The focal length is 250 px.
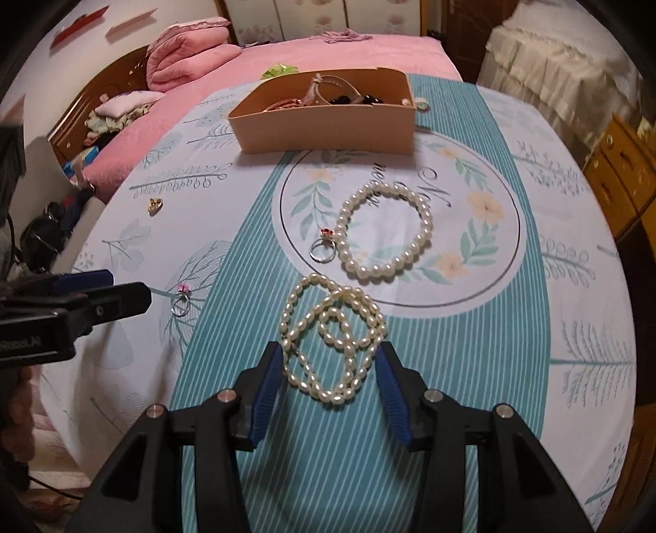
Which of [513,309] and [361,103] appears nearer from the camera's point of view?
[513,309]

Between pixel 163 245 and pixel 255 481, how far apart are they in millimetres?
199

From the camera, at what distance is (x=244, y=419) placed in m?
0.070

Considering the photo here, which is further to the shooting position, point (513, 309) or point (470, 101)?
point (470, 101)

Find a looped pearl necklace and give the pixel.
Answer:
[334,345]

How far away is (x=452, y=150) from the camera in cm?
19.7

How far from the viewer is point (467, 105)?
0.798ft

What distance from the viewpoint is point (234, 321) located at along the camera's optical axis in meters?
0.148

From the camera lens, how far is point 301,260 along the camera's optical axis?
0.161m

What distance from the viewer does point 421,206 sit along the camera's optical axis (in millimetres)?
162

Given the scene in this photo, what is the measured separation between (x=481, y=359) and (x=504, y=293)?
0.047 meters

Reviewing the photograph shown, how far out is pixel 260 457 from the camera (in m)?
0.110

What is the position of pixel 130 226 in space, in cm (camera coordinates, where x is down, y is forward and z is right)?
(-6.4, 21.4, -22.5)

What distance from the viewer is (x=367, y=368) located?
12.6 cm

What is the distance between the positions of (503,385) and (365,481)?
92mm

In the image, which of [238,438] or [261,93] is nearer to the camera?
[238,438]

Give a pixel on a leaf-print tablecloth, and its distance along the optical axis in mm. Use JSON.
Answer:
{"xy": [512, 365], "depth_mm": 112}

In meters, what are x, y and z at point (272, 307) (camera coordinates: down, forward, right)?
(0.015, 0.149, -0.034)

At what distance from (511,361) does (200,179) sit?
308mm
